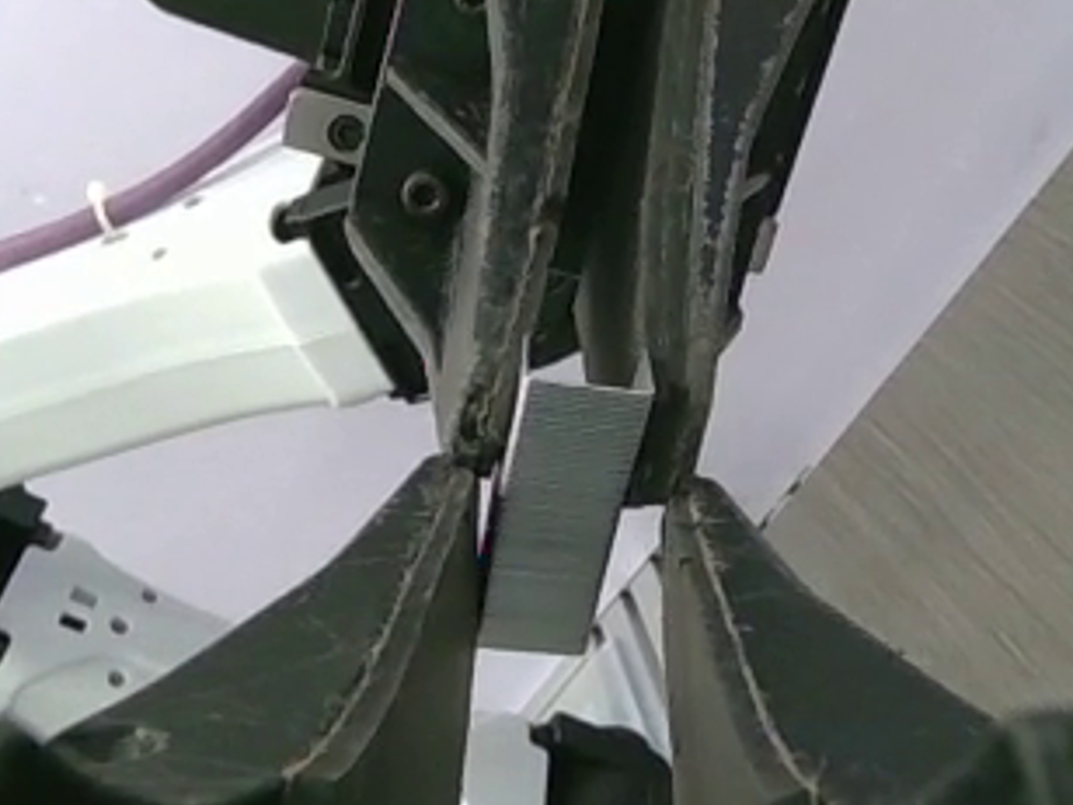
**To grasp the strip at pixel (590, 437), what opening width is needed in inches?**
The breadth of the strip at pixel (590, 437) is about 0.5 in.

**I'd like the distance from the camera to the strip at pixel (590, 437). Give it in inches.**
The distance between the camera and the strip at pixel (590, 437) comes out to 5.2 in.

